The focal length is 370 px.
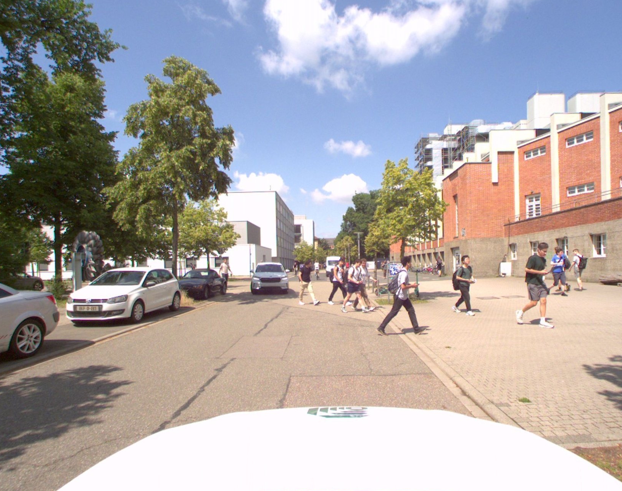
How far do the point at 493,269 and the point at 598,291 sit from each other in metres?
13.3

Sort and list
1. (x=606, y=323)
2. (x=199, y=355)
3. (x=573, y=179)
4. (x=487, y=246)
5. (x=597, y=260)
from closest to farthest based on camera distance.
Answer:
(x=199, y=355), (x=606, y=323), (x=597, y=260), (x=573, y=179), (x=487, y=246)

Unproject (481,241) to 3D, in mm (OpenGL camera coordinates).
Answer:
(13467, 252, -28351)

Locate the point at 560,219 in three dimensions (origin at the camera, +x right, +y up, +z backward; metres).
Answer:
(14.81, 1.48, -21.19)

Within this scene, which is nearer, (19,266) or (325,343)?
(325,343)

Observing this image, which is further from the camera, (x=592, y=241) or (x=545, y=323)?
(x=592, y=241)

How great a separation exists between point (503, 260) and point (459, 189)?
22.6 feet

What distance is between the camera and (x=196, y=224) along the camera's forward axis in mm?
34594

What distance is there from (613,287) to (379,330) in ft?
49.6

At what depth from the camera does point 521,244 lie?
2573 centimetres

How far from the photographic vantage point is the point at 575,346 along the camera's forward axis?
6.14 meters

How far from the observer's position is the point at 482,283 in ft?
75.3

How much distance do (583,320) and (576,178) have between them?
2039 centimetres

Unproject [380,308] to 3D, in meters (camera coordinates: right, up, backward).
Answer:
(2.51, -2.22, -12.93)

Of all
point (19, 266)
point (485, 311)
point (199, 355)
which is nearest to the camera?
point (199, 355)

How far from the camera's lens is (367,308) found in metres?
12.0

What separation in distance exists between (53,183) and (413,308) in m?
20.2

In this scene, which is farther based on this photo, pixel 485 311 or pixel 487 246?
pixel 487 246

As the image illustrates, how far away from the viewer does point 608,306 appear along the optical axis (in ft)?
35.2

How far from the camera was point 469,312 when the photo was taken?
10150 mm

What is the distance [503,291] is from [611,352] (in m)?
11.9

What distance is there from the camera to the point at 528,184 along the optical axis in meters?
27.6

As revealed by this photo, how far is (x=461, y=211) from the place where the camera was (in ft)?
97.7
